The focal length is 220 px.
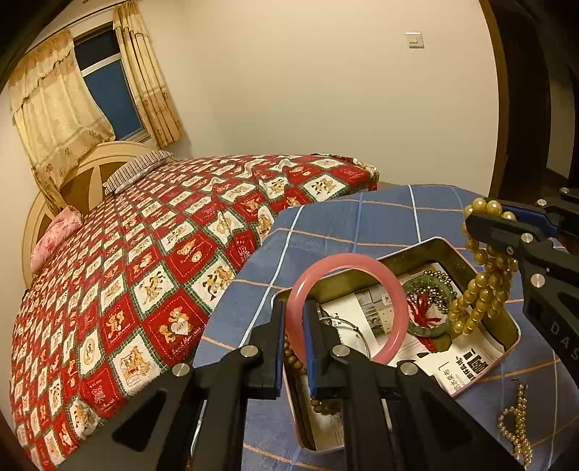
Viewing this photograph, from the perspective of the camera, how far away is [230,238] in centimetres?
36.5

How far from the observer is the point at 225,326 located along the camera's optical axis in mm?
237

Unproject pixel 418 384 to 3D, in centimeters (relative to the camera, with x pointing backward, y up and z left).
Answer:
(-5.2, -4.2, -4.0)

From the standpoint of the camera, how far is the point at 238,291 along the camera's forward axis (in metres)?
0.274

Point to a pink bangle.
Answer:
[389,279]

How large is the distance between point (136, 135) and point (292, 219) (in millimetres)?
2092

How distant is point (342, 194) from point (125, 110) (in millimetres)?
2209

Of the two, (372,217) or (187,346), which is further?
(372,217)

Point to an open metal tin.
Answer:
[510, 322]

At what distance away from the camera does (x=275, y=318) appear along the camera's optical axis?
100 mm

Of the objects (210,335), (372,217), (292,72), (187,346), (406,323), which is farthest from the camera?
(292,72)

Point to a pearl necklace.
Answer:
[515,431]

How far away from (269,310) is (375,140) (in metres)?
1.352

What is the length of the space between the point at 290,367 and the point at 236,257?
0.717ft

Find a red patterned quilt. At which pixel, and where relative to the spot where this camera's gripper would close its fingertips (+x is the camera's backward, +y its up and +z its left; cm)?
(144, 261), offset (-25.1, 1.1, 29.9)

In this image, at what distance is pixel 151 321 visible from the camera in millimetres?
273

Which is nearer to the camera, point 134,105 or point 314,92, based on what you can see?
point 314,92

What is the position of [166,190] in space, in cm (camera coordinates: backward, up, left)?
(-81.4, 25.4, 53.2)

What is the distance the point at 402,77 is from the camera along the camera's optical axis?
818mm

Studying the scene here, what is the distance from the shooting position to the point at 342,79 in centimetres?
104.2

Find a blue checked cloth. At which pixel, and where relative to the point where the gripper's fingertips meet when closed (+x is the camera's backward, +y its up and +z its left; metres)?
(344, 225), offset (-0.186, 0.070, -0.077)

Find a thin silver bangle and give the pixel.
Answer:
(347, 326)

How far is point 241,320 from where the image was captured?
0.240 m
